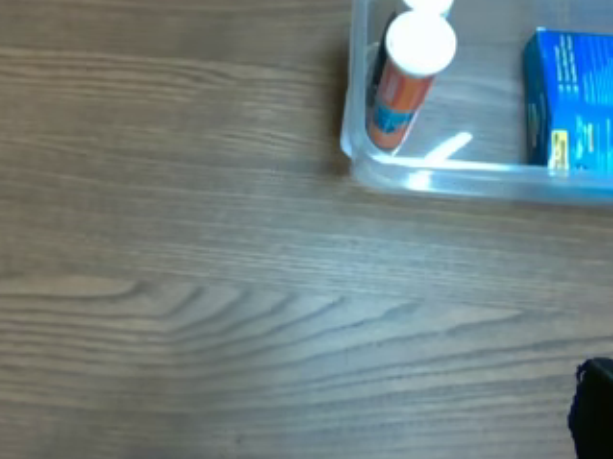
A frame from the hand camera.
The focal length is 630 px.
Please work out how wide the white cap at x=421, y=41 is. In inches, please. Something like 1.3 in.
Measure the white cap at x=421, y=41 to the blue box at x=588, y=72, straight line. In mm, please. That's roughly 176 mm.
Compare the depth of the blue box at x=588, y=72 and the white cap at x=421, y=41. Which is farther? Probably the blue box.
